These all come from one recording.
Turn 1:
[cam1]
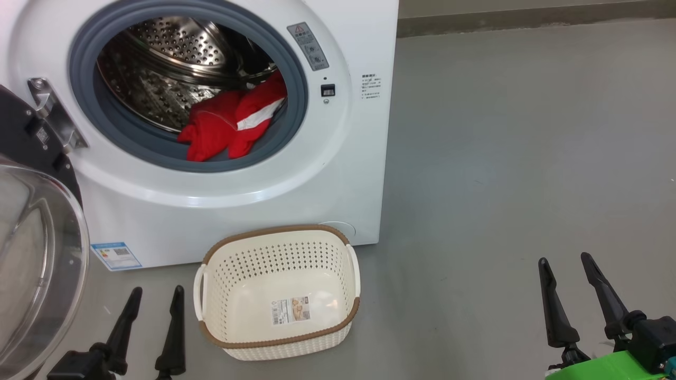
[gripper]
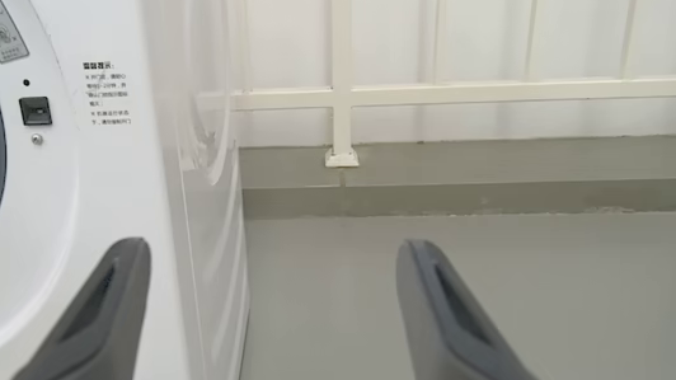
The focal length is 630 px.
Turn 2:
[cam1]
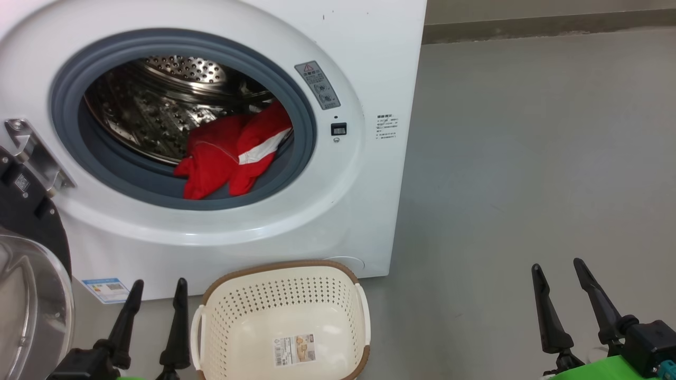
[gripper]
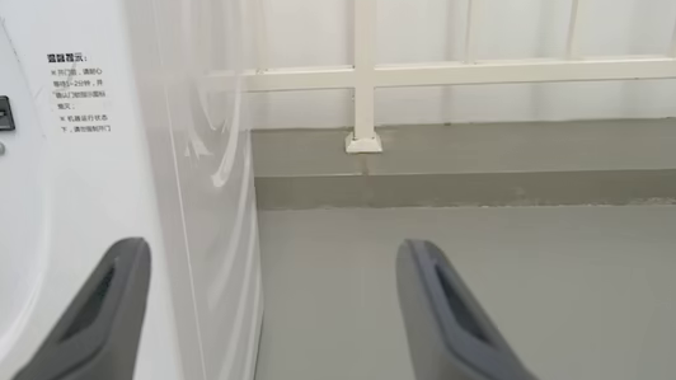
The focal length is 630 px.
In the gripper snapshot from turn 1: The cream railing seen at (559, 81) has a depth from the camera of 142 centimetres.
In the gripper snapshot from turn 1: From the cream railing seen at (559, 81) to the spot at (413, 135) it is 34 centimetres.
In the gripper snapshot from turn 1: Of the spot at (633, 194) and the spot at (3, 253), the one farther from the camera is the spot at (633, 194).
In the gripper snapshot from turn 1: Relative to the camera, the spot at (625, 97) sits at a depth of 144 centimetres.
